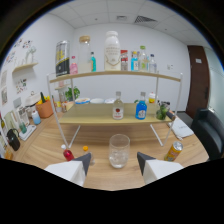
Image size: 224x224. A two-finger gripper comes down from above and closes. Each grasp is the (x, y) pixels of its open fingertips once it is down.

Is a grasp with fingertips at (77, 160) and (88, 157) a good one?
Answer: No

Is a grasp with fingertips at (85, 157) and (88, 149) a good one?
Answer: Yes

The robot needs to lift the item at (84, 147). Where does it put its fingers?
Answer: [[81, 154], [92, 151]]

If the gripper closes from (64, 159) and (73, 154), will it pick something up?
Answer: No

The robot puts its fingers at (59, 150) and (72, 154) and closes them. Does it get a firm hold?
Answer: Yes

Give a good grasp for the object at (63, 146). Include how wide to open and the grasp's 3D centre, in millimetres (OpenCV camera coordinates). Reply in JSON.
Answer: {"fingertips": [[61, 153], [70, 149]], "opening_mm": 40, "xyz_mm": [-177, 150, 279]}

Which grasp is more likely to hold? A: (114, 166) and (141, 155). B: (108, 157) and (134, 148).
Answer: B

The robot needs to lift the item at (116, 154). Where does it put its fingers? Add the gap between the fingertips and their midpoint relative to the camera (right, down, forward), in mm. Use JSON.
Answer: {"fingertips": [[106, 146], [132, 147]], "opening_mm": 83, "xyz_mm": [24, 110, 261]}

